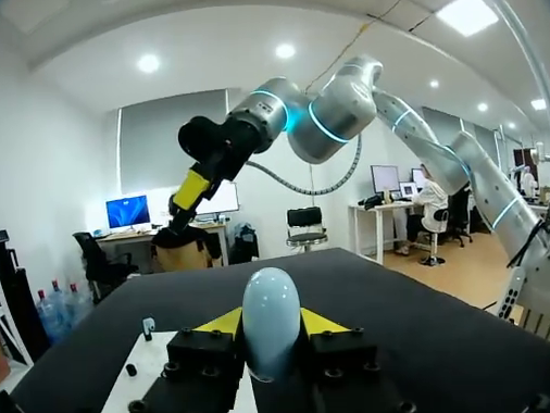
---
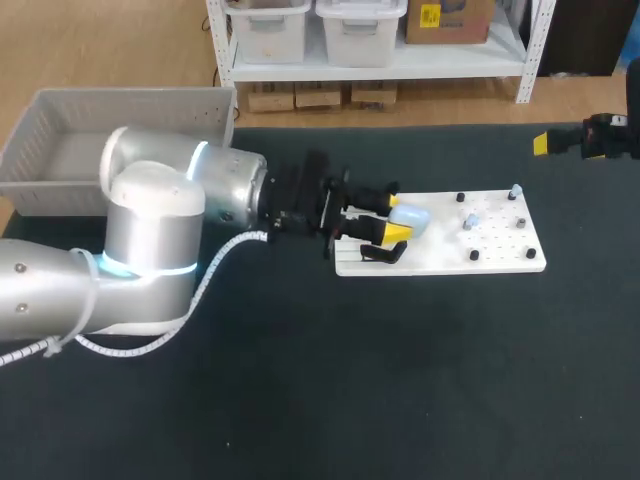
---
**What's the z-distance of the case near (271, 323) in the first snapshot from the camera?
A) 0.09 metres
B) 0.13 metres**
A)

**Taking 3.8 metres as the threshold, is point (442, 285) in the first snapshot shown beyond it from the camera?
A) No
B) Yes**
A)

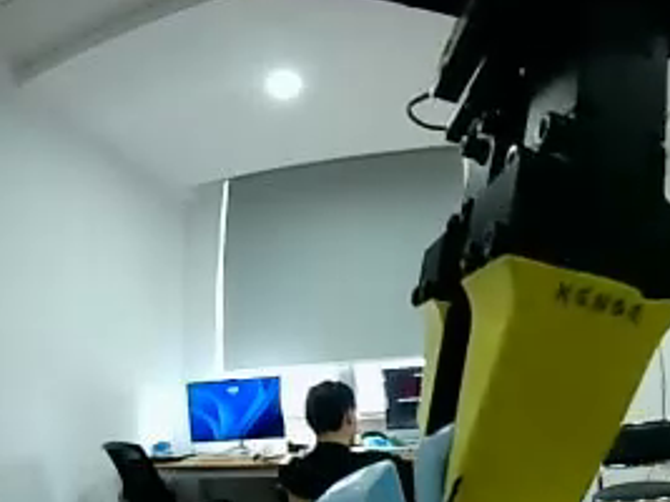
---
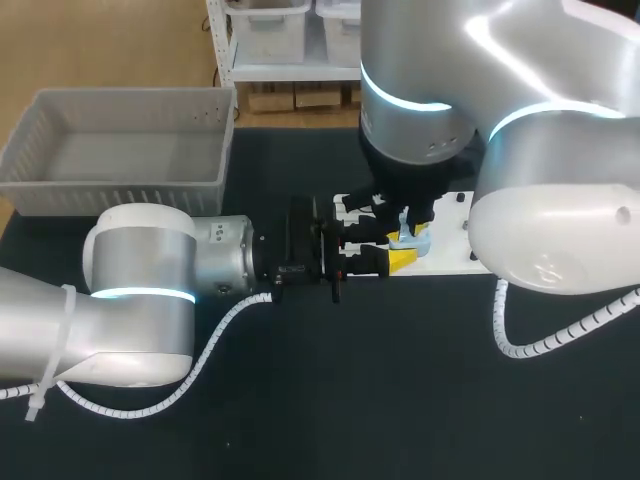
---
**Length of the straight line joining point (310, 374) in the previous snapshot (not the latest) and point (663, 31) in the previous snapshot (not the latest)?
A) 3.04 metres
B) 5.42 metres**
A)

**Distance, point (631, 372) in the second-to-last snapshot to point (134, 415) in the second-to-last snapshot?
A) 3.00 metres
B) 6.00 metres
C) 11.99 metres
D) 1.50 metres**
A)

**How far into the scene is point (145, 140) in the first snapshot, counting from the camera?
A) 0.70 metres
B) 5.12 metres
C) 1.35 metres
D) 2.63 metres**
D)

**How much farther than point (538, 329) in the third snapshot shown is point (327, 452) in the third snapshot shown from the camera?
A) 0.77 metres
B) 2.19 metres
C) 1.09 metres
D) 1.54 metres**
D)

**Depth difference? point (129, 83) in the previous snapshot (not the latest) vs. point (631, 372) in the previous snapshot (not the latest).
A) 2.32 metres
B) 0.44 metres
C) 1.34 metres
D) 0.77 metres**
A)

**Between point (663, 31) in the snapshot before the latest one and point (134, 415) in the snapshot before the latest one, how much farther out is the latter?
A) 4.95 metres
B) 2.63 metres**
B)

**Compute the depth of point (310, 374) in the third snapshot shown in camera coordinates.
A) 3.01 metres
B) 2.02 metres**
A)

